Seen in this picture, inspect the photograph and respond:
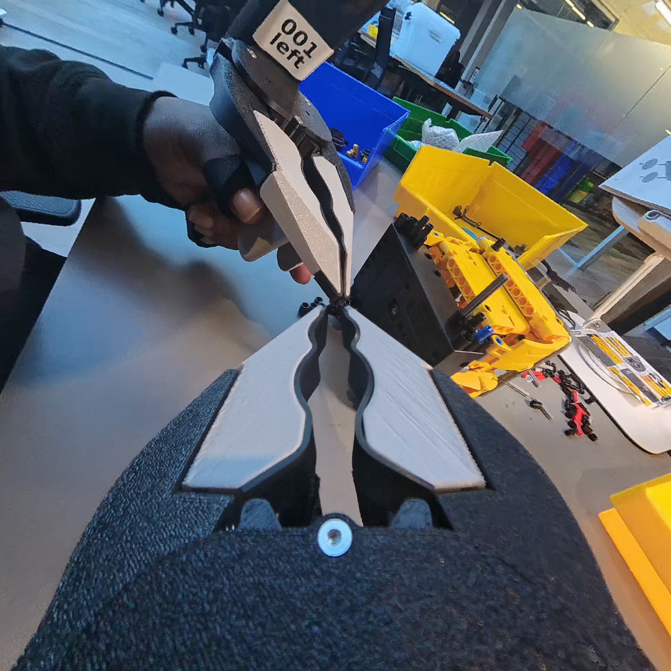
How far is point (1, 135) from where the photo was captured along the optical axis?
0.693ft

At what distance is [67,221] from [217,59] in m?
0.30

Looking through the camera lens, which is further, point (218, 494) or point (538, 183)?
point (538, 183)

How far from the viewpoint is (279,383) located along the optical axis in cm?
9.0

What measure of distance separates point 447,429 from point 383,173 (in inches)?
25.95

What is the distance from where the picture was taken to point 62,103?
0.678 feet

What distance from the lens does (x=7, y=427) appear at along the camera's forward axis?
0.468 ft

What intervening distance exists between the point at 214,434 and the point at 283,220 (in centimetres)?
10.9

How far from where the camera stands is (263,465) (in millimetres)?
67

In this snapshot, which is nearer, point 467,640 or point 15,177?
point 467,640

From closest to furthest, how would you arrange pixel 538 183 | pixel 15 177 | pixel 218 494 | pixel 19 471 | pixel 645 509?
pixel 218 494 < pixel 19 471 < pixel 645 509 < pixel 15 177 < pixel 538 183

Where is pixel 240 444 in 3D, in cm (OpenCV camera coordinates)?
(-2.2, 2.6, 7.2)

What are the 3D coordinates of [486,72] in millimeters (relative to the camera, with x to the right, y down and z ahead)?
(2421, -4221, 4950)

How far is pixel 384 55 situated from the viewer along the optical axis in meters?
2.90

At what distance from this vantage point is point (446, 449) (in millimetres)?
70

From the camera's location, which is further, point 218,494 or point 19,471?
point 19,471

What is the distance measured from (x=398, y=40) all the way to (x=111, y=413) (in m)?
4.77

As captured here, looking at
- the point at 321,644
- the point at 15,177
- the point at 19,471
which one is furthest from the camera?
the point at 15,177

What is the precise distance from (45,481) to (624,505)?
1.137 ft

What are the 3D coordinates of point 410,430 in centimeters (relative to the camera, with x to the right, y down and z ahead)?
(1.9, 2.3, 7.5)

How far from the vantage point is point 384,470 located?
0.07 meters

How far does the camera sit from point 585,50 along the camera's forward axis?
374.8cm

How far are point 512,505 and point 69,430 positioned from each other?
190 millimetres
